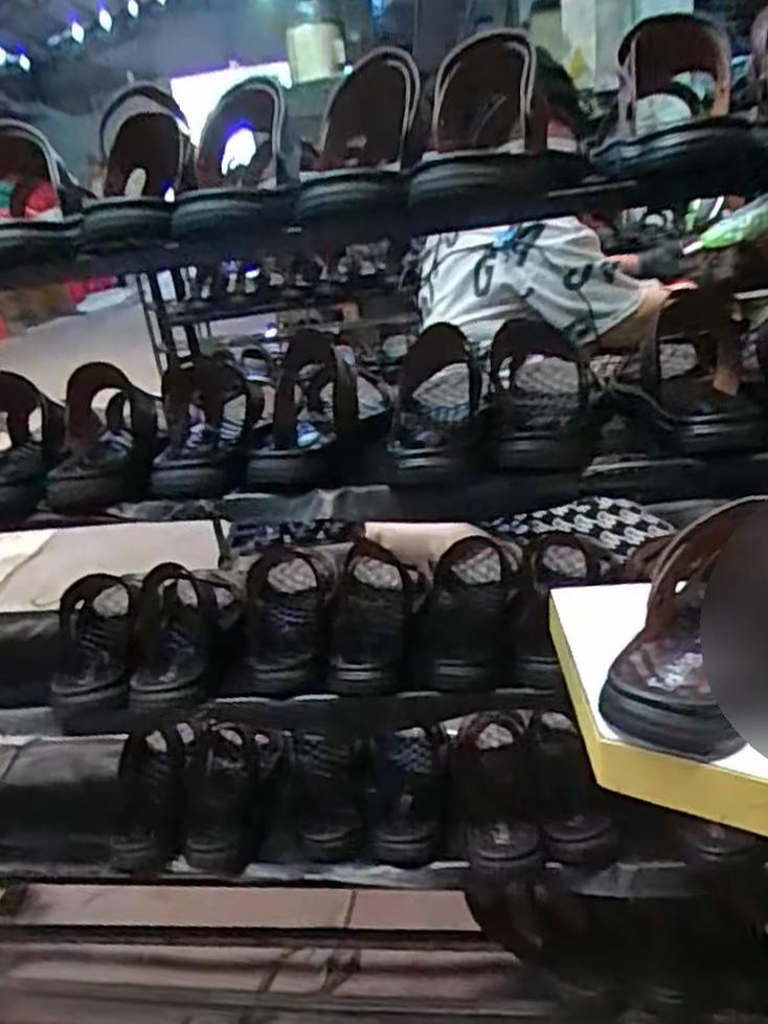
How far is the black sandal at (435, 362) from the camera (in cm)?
79.5
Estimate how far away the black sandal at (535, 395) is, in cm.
79.5
